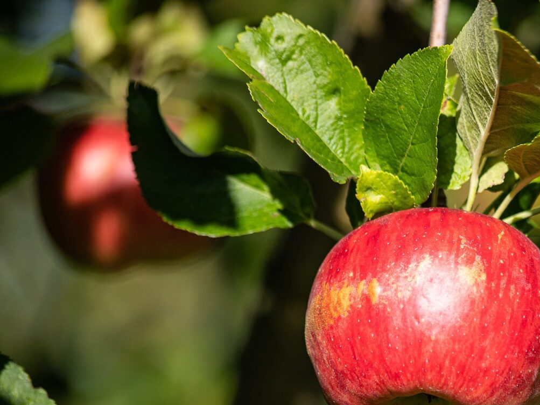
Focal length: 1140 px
camera depth of the leaf stem @ (534,211): 0.33m
the green leaf @ (208,181) depth (from camera): 0.35m
the leaf stem @ (534,211)–the green leaf @ (208,181) distance: 0.10m
camera depth of the point at (501,268): 0.29m
distance camera to the point at (412,111): 0.31m
